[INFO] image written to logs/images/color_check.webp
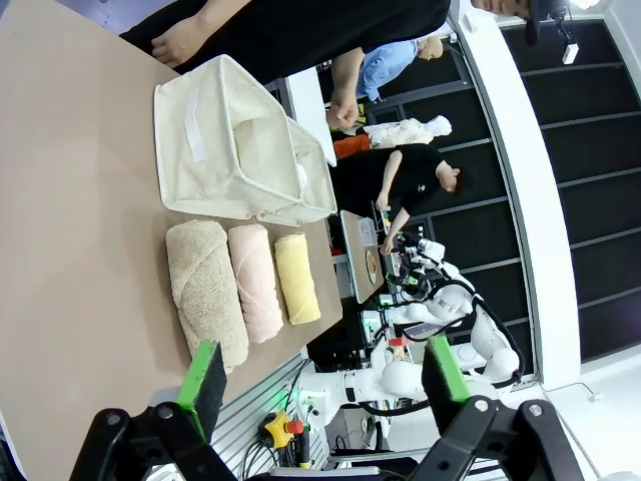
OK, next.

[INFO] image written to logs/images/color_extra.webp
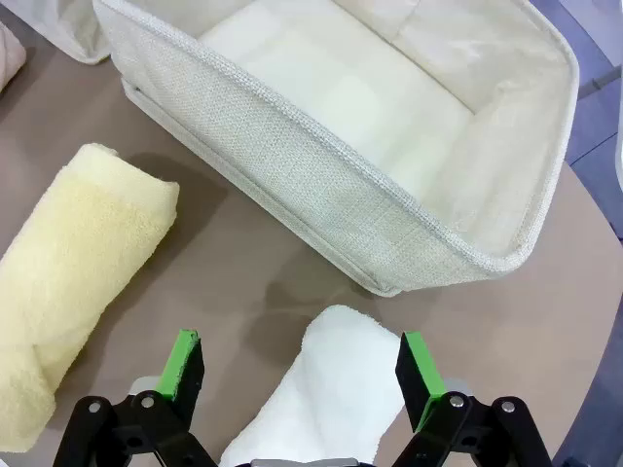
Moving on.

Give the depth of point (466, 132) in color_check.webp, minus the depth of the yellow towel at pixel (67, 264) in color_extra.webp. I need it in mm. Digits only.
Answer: 3784
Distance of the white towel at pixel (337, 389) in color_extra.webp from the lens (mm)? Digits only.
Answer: 175
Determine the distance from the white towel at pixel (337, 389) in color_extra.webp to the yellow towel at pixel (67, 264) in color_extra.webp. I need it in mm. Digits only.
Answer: 160
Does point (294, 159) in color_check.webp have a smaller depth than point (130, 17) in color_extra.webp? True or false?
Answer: False.
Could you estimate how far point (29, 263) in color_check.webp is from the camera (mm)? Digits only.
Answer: 278
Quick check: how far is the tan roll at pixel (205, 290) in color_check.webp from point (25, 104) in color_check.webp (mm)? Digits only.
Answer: 328
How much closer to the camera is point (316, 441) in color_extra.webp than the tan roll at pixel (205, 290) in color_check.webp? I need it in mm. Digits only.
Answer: 295
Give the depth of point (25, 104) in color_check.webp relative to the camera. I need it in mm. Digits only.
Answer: 282
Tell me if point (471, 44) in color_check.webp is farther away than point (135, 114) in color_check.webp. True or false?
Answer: True.
